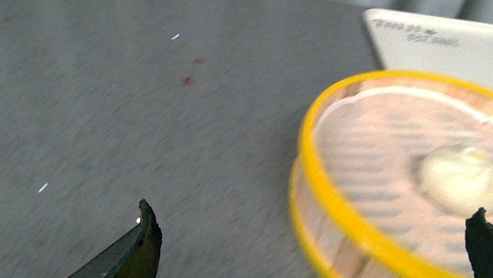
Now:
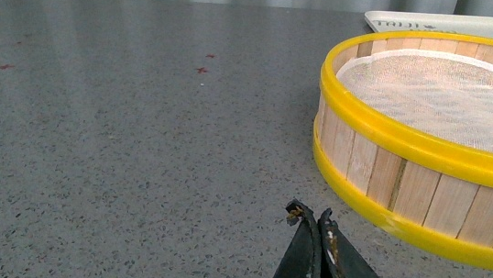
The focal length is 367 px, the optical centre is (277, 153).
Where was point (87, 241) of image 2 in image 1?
out of view
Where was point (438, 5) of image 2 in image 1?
[443, 5]
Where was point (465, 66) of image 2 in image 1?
[452, 110]
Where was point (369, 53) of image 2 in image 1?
[356, 92]
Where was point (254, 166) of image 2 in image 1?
[229, 215]
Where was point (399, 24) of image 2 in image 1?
[399, 26]
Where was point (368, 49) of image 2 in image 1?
[356, 88]
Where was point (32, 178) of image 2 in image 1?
[8, 219]
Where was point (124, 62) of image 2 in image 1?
[108, 65]
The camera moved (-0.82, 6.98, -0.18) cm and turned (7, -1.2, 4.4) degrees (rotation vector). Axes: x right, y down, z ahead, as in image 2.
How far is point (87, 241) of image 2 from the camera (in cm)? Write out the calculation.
In image 1: out of view, so can't triangulate
Depth by eye ≈ 19.5 cm
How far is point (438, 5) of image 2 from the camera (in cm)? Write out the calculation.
In image 1: (443, 5)
Lens distortion: small
With the camera's turn undone = (443, 5) rotated by (-7, 1.2, -4.4) degrees = (435, 42)
Disparity in y = 42 − 5 = 37 px
Pixels from centre = 42 − 153 = -111 px
Depth = (focal length × move down − pixels from centre × move ahead) ÷ disparity = (367 × 6.98 − (-111) × (-0.18)) ÷ 37 = (2561.66 − 19.98) ÷ 37 = 2541.68 ÷ 37 = 68.7 cm
